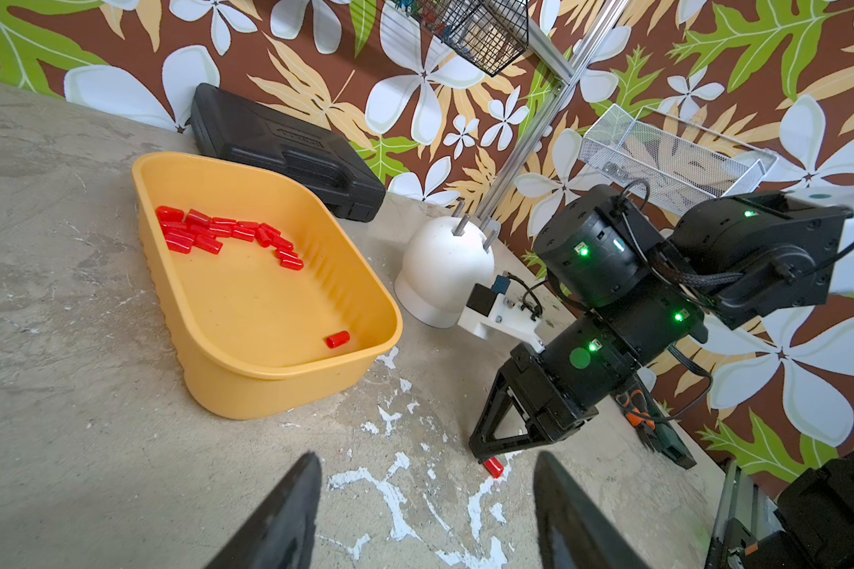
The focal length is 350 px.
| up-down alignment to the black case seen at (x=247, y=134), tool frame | Up 41 mm |
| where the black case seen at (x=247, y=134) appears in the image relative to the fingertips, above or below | Above |
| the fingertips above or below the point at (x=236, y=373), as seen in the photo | Below |
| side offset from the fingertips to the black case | Left 223 mm |
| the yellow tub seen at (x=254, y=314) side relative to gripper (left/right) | Left |
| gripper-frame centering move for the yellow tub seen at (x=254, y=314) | Left 156 mm, down 79 mm |
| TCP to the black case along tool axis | 386 mm |
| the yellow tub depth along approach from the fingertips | 196 mm |
